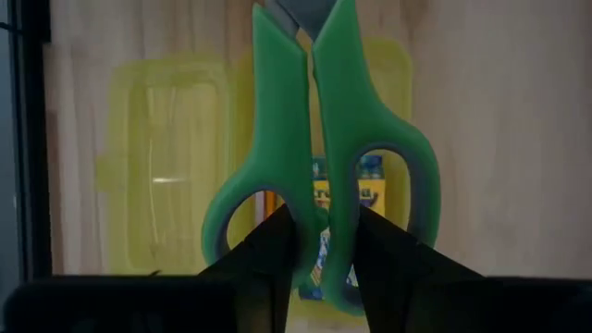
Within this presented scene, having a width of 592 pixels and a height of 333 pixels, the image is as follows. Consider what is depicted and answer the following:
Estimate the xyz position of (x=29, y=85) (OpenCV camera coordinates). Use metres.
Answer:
(-0.296, -0.092, 0.326)

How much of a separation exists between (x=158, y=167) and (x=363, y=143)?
0.266 m

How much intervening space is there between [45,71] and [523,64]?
472mm

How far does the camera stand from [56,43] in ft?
1.081

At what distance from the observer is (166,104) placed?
298 millimetres

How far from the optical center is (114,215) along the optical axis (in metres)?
0.310

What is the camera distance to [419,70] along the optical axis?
24.7cm

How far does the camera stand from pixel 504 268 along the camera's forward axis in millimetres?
235

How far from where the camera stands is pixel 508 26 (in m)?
0.232

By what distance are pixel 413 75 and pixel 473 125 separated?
0.063m

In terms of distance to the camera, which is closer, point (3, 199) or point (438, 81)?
point (438, 81)

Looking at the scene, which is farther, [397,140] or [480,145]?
[480,145]

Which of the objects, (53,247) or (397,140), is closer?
(397,140)

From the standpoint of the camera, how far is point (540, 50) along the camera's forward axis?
8.95 inches

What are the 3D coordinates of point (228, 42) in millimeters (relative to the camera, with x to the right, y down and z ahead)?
(-67, -121, 283)

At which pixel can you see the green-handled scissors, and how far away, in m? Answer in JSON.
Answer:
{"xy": [341, 159], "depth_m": 0.087}

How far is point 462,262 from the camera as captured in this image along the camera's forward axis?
0.242 meters

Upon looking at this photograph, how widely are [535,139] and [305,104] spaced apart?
23.3 centimetres

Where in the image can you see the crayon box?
(364, 189)
